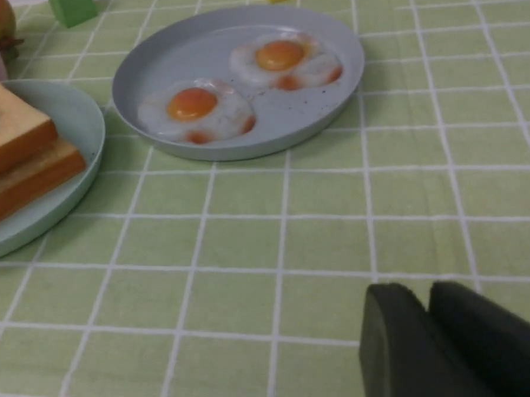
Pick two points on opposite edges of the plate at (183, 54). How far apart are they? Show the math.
True size ≈ 18.2 cm
Edges: (113, 97), (363, 69)
Size in pixels = sqrt((363 - 113)^2 + (97 - 69)^2) = 252 px
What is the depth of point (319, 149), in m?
0.347
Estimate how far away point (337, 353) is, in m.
0.247
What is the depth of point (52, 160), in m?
0.351
